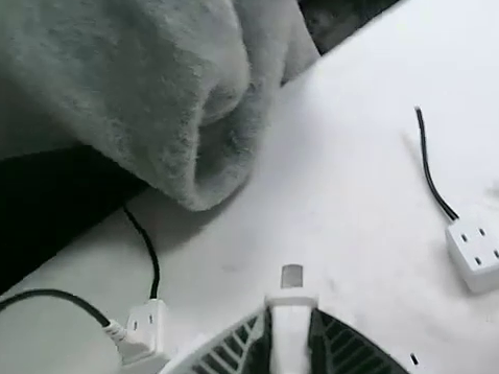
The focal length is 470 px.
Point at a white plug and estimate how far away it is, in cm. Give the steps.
Position in the image: (486, 267)
Endpoints: (457, 267), (496, 242)
Apparent span = sqrt((496 - 457)^2 + (267 - 242)^2) = 46 px
Physical span: about 2.6 cm
Distance from the camera = focal length * physical span / apparent span = 470 * 2.6 / 46 = 26.6 cm
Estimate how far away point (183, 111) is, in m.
0.303
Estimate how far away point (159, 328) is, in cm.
29.7
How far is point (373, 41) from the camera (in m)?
0.444
